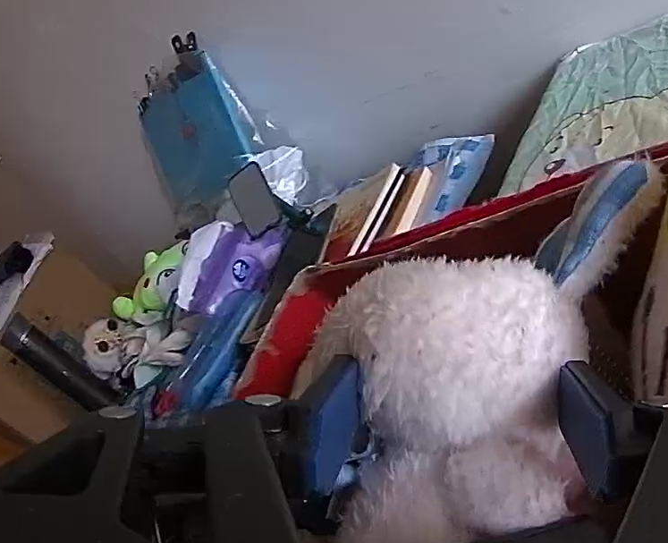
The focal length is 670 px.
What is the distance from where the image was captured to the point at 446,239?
0.286 meters

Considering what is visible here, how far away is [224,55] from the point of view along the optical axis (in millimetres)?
888

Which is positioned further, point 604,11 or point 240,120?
point 240,120

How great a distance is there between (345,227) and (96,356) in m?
0.598

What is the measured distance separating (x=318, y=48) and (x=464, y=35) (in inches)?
7.88

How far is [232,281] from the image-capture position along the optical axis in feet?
2.672

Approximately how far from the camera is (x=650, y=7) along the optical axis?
0.548 m

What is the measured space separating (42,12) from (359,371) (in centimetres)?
112.4

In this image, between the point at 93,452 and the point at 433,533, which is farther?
the point at 433,533

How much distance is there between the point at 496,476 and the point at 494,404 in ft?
0.048

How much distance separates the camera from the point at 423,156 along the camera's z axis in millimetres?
721

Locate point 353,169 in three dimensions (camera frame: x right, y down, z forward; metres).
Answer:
(0.027, -0.144, 0.940)

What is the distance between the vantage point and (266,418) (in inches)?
4.07

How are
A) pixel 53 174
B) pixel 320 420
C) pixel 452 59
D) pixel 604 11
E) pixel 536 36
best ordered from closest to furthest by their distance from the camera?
1. pixel 320 420
2. pixel 604 11
3. pixel 536 36
4. pixel 452 59
5. pixel 53 174

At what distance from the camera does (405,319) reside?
0.133m

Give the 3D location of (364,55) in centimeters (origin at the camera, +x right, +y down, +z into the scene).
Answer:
(3.2, -25.7, 77.4)

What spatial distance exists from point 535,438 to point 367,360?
37 millimetres

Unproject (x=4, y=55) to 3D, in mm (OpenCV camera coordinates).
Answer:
(-691, -411, 1194)

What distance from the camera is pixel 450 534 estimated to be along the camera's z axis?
127 mm

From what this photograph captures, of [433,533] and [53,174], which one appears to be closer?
[433,533]

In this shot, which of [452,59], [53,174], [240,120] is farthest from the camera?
[53,174]

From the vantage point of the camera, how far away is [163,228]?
54.08 inches

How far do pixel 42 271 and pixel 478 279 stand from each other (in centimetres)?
118.8
